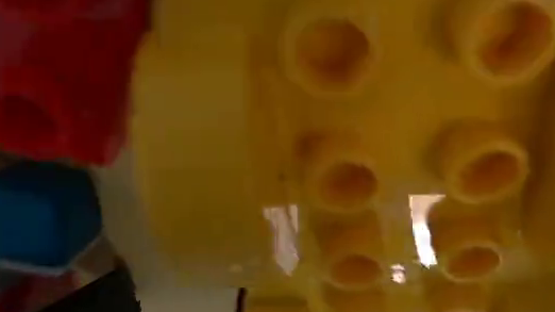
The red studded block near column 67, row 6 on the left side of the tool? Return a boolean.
True
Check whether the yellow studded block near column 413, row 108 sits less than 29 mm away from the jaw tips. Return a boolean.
False
